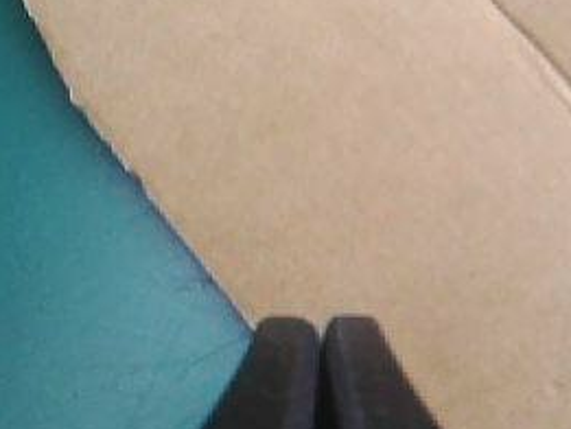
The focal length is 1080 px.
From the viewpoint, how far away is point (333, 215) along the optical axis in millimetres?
265

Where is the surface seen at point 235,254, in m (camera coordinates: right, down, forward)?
(-0.013, 0.010, 0.275)

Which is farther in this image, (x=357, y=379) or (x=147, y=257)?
(x=147, y=257)

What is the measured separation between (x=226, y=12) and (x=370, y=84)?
41 mm

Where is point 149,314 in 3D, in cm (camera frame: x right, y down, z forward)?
(-3.3, 2.4, 27.1)

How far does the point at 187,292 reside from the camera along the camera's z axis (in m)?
0.28

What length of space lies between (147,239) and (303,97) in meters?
0.06

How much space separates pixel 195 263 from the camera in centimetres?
28.0

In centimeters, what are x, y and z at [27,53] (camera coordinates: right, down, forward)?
(-6.9, -4.3, 28.7)

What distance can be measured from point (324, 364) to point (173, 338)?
6.56 inches

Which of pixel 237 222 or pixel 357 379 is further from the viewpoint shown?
pixel 237 222

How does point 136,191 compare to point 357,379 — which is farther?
point 136,191

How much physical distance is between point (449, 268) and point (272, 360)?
157 mm

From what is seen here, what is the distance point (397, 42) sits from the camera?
259 mm

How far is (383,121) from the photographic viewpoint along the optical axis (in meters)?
0.26

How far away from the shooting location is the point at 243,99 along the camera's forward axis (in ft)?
0.88

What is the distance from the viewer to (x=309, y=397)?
0.330 ft

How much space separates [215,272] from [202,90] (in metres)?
0.05

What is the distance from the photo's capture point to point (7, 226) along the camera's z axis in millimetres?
279

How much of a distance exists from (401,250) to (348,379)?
0.16 meters

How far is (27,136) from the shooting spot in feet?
0.93
